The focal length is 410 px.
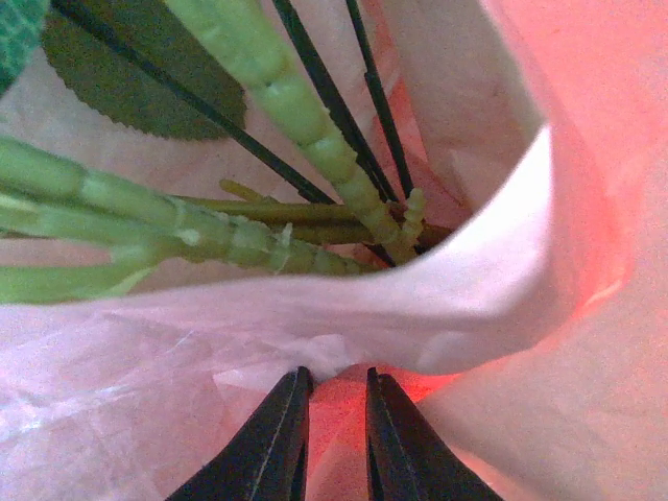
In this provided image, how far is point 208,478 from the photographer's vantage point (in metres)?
0.05

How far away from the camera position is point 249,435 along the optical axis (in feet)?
0.21

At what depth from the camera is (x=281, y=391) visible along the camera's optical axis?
7.9 cm

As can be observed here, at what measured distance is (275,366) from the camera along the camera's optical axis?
9.8 centimetres

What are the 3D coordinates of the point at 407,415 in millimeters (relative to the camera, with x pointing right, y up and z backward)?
(12, -27, -69)

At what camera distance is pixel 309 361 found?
0.303 feet

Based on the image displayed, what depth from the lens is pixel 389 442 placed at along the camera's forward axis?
2.48 inches

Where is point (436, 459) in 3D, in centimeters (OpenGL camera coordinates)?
(1.4, -2.8, -5.6)

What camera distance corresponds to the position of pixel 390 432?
0.06 m

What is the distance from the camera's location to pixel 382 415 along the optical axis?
71 millimetres

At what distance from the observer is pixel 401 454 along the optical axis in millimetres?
58

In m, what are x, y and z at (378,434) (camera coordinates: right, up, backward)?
(0.007, -0.031, -0.070)
